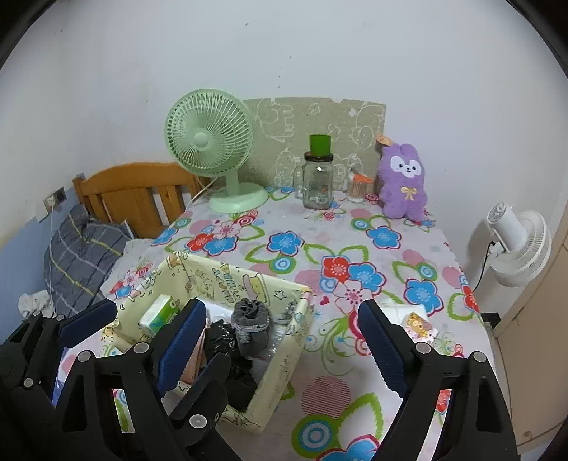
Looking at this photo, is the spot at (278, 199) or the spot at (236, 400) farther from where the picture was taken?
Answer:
the spot at (278, 199)
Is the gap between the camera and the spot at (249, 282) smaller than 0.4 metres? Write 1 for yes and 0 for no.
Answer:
1
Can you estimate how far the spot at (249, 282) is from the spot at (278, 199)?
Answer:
It's about 0.402 metres.
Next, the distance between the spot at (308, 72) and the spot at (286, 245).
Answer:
They're about 0.473 metres apart.
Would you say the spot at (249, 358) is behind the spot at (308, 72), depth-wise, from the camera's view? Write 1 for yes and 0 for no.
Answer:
0
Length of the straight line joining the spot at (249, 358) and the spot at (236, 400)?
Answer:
About 0.069 metres, straight-line.
